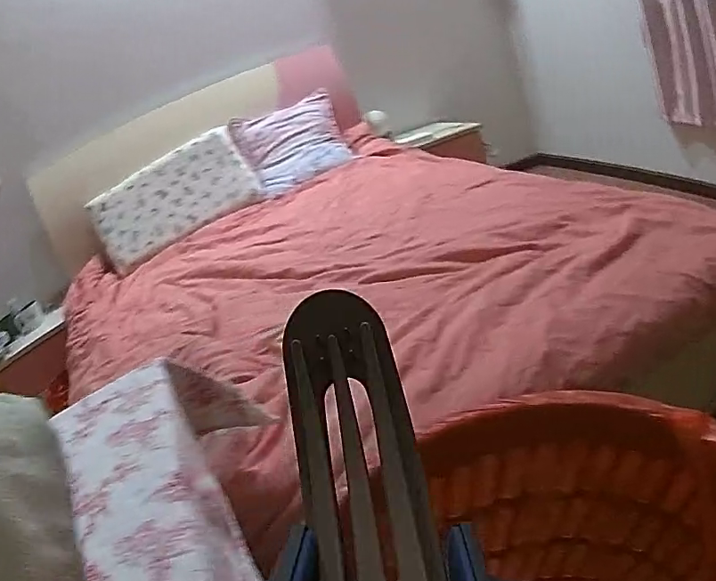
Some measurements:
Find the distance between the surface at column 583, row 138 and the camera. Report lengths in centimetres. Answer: 278.6 cm
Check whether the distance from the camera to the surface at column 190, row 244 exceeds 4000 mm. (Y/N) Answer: N
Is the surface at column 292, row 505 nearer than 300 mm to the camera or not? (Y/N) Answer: N
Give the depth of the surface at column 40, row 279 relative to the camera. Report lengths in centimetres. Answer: 214.5 cm
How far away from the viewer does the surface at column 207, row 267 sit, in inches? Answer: 65.5 in
